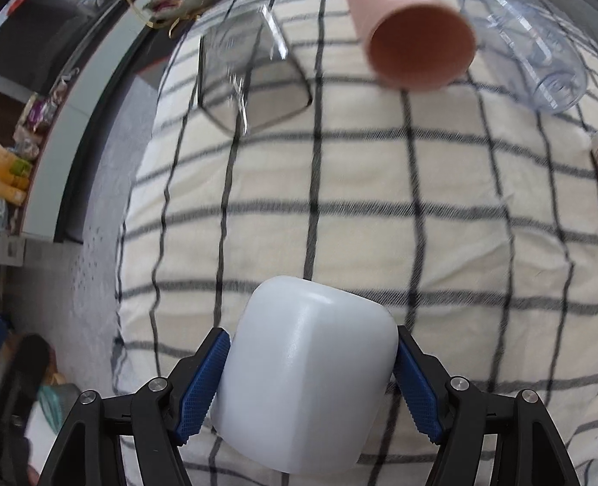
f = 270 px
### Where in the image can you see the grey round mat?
I don't see a grey round mat.

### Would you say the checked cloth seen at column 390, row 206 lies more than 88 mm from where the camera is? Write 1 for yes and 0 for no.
1

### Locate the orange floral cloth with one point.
I'd need a view that shows the orange floral cloth, and this one doesn't.

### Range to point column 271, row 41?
117 mm.

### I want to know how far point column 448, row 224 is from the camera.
129 mm.

